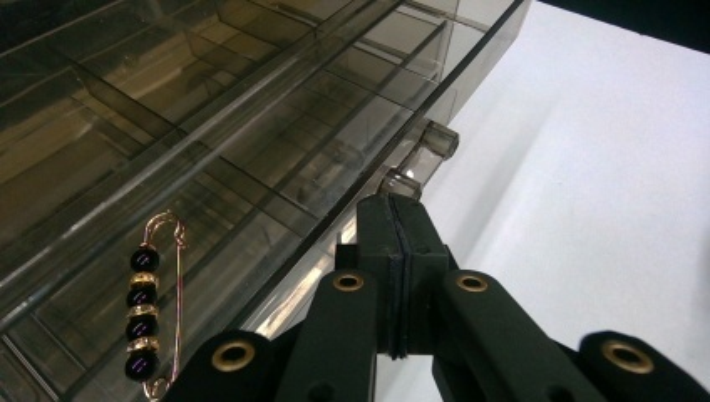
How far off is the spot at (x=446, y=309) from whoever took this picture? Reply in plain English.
Estimated at 6.8 cm.

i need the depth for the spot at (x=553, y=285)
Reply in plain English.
Approximately 18.5 cm.

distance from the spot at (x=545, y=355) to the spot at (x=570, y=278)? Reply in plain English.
I'd say 16.0 cm.

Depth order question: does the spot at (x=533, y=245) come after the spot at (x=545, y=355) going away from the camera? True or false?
true

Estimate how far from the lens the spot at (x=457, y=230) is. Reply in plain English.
About 20.2 cm from the camera.

